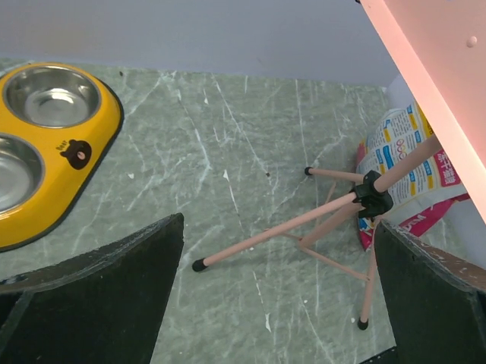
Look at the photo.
Question: Looking at the image, does the tripod at x=373, y=199 sit to the right of the end effector? (yes/no)
Answer: Yes.

Question: Determine the axial distance between the fingertips and the tripod at x=373, y=199. (Unit: m)
Answer: 0.186 metres.

